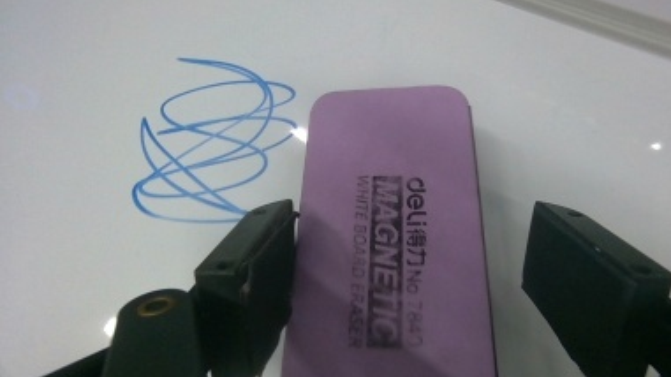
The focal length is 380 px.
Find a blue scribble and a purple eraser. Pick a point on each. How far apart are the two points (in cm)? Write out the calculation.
Blue scribble: at (198, 147), depth ≈ 15.6 cm
Purple eraser: at (390, 353), depth ≈ 9.0 cm
Offset in the image plane ≈ 9.6 cm
Depth offset = 15.6 − 9.0 = 6.6 cm
Distance = √(offset in the image plane² + depth offset²) = √(9.6² + 6.6²) = 11.6 cm
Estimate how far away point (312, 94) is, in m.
0.161
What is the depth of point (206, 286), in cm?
6.6
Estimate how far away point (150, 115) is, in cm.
16.6
